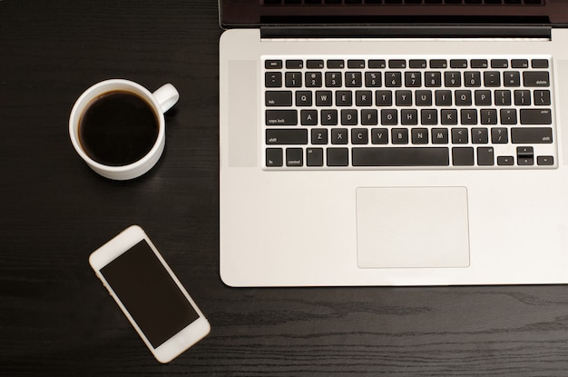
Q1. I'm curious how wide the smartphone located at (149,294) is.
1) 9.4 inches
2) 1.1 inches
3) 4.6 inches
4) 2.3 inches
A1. 4)

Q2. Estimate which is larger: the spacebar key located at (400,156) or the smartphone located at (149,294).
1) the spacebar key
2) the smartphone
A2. 2)

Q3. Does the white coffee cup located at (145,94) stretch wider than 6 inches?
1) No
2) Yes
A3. 1)

